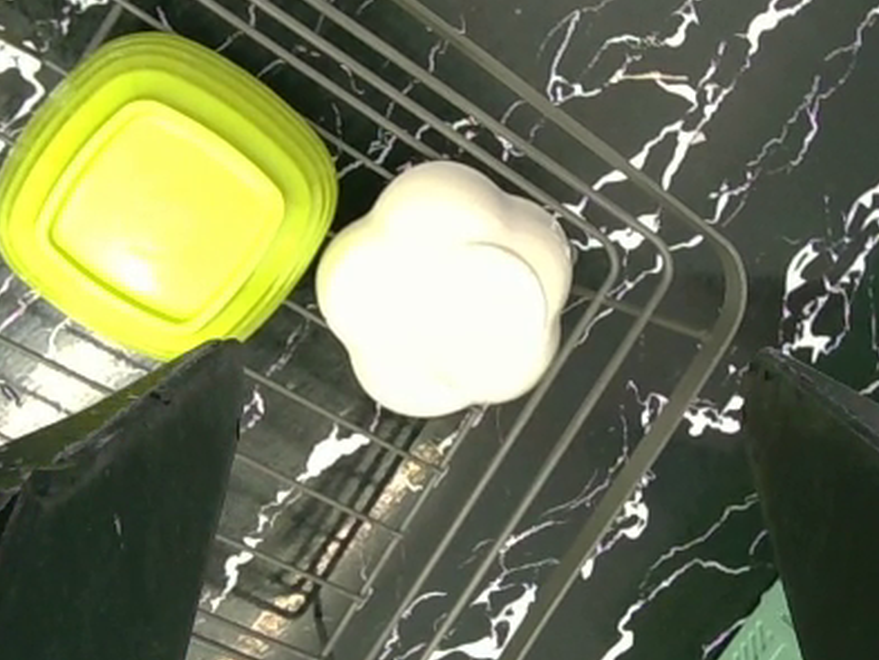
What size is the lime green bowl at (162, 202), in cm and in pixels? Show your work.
Physical size ≈ 9.5 cm
Edges: (43, 108), (288, 292)
Size in the image = √((288 - 43)² + (292 - 108)²) = 306 px
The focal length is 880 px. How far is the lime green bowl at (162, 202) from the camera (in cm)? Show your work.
Depth = focal length · physical size / size in the image = 880 · 9.5 / 306 = 27.3 cm
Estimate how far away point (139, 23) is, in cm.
31.7
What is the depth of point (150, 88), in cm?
26.3
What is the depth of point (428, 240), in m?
0.306
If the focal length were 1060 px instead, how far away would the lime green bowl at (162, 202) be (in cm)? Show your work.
Depth = focal length · physical size / size in the image = 1060 · 9.5 / 306 = 32.9 cm
